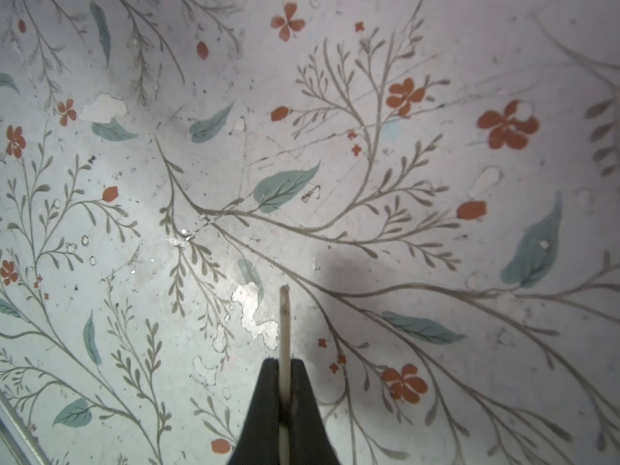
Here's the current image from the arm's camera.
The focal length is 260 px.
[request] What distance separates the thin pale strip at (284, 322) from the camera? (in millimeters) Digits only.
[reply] 98
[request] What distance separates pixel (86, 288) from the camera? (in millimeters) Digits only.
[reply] 136
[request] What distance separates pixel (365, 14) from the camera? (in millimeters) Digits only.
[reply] 104
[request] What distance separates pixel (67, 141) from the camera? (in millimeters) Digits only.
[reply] 134
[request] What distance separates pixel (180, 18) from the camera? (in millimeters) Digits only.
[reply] 118
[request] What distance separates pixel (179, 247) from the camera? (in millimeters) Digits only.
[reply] 124
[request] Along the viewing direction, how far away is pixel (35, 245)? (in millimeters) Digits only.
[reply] 142
